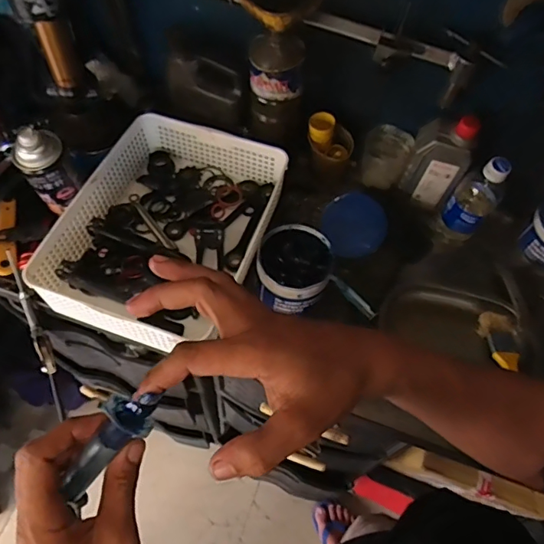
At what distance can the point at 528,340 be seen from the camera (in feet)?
2.195

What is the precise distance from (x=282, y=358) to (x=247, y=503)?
1202mm

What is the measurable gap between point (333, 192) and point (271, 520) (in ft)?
3.175

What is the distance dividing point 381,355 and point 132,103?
0.675 meters

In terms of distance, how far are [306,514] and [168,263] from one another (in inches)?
47.00

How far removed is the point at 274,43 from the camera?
0.606m

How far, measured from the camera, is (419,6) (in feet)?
1.947

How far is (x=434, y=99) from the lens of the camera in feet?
2.183

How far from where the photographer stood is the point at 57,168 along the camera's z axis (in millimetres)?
625

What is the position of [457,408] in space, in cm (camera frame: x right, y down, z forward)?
(13.7, 10.1, 35.6)

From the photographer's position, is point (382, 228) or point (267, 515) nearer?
point (382, 228)

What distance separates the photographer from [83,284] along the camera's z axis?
2.116 ft

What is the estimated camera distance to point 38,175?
623mm

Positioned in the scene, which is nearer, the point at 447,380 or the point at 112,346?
the point at 447,380

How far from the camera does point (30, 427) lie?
1.448 meters

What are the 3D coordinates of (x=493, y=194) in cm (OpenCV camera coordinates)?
(32.6, -11.4, 70.8)

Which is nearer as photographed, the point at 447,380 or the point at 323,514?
the point at 447,380

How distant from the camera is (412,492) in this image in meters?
1.156

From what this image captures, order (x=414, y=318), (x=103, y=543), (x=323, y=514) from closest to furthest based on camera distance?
(x=103, y=543) < (x=414, y=318) < (x=323, y=514)

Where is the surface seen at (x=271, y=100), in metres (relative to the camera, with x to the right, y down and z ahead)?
(-0.001, -0.235, 0.660)

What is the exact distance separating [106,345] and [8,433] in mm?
953

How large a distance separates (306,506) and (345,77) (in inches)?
44.17

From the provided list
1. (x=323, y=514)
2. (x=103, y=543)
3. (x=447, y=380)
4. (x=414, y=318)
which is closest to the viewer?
(x=103, y=543)
